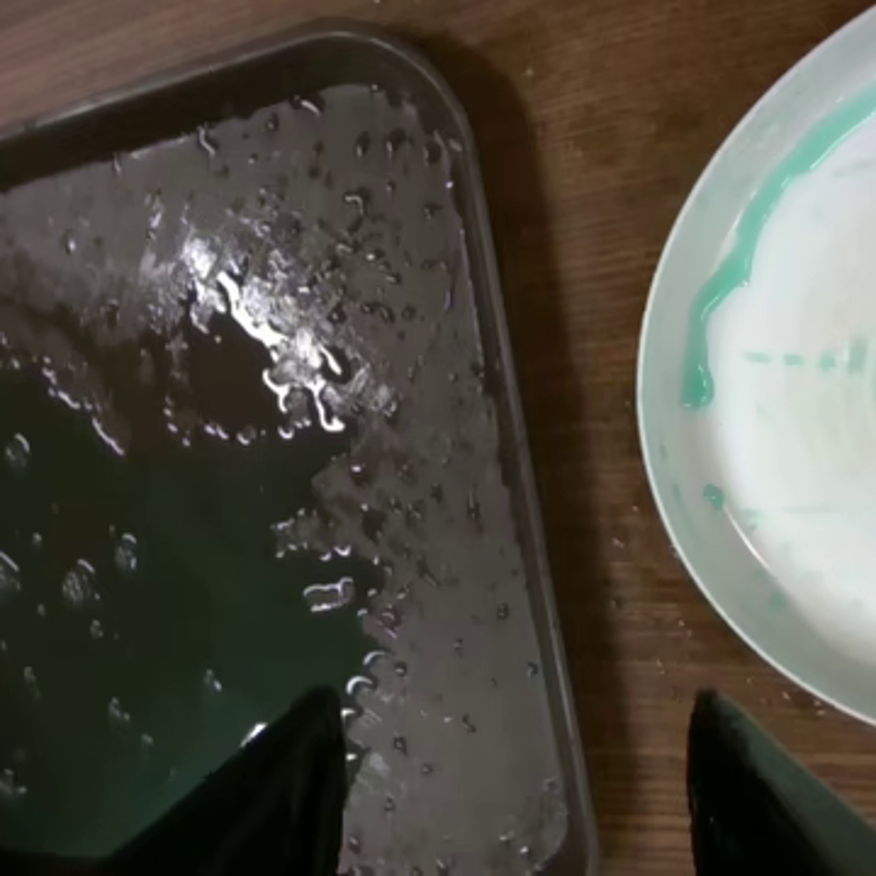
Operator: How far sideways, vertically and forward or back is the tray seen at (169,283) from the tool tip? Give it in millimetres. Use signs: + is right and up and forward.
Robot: [-119, 7, 191]
